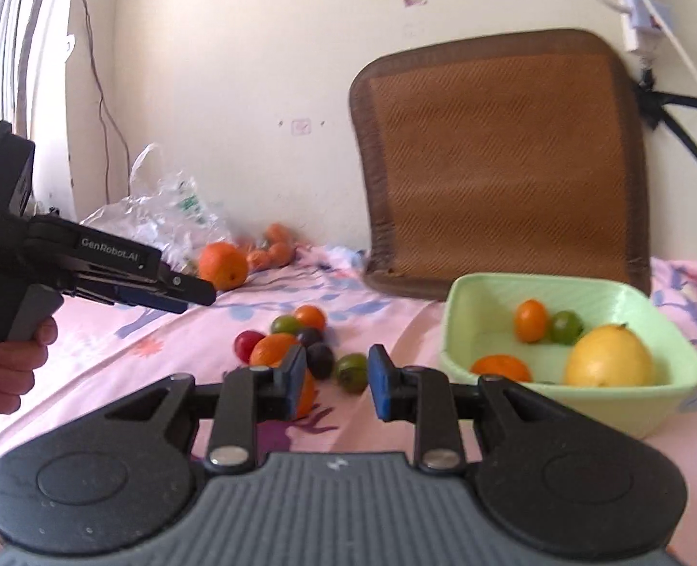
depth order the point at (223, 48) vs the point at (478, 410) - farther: The point at (223, 48)
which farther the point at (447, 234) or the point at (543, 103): The point at (447, 234)
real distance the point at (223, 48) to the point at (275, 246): 15 inches
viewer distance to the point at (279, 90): 20 inches
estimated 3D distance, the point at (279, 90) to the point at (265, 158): 5 inches
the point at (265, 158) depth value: 22 inches
